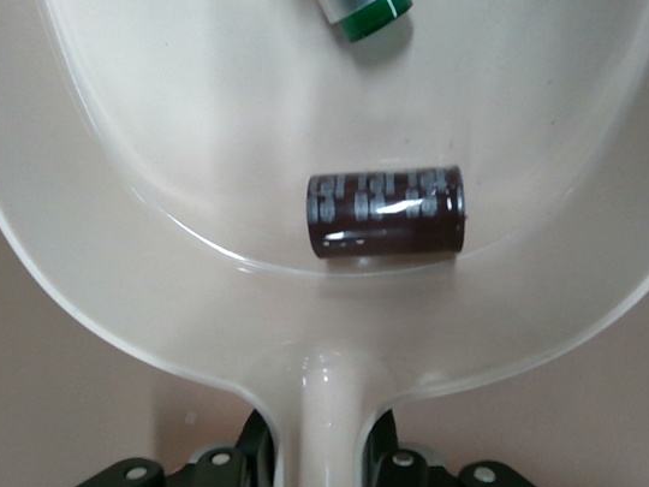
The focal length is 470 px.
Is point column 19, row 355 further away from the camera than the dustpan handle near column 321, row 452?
yes

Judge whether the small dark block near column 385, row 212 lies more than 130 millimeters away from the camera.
yes

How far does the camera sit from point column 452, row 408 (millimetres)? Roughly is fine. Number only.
256

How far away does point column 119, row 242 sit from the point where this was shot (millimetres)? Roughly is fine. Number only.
187

